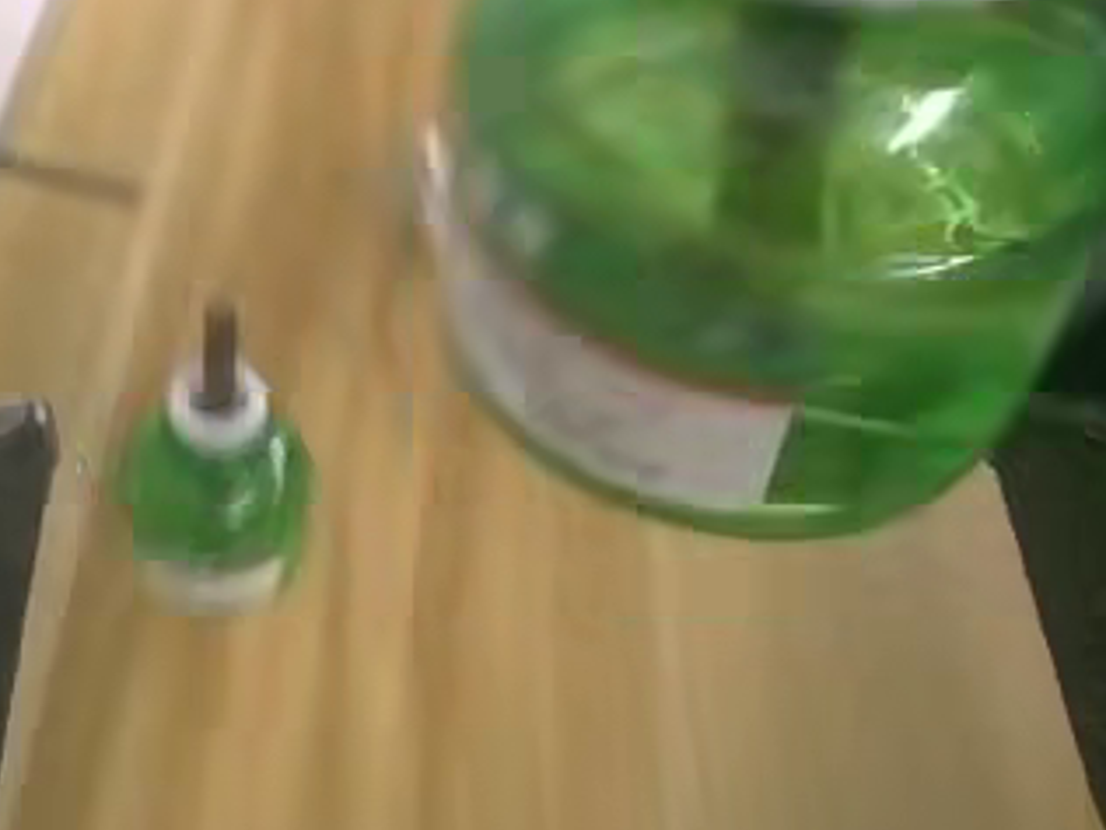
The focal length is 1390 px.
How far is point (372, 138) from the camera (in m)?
0.430
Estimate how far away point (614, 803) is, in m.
0.290
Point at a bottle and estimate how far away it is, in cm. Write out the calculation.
Location: (215, 478)
Edges: (127, 514), (292, 427)
Apparent size = √((292 − 127)² + (514 − 427)²) = 187 px
Actual size ≈ 4.1 cm
Distance from the camera = focal length × actual size / apparent size = 1390 × 4.1 / 187 = 30.5 cm
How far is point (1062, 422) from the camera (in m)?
0.094
